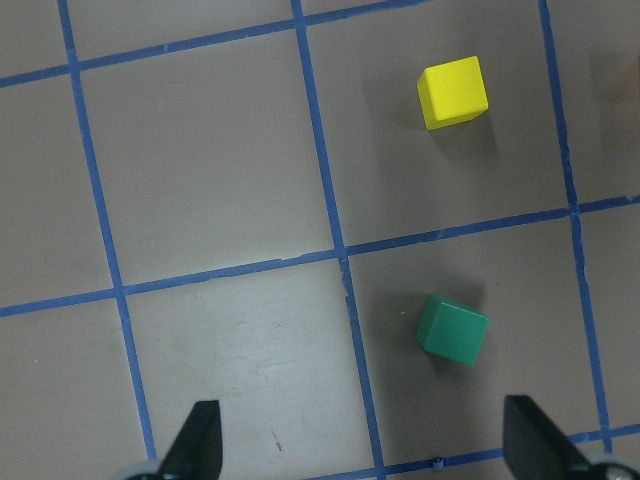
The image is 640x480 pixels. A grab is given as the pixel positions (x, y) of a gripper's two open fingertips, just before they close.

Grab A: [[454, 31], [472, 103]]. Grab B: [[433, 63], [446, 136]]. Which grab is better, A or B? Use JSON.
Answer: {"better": "B", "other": "finger_hits_object"}

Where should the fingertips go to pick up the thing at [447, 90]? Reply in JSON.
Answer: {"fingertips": [[444, 50], [466, 141]]}

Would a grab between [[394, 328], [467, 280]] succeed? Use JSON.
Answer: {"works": false, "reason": "slips"}

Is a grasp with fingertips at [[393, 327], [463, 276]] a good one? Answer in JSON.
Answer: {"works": false, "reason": "slips"}

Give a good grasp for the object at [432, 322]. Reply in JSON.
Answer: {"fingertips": [[439, 366], [457, 285]]}

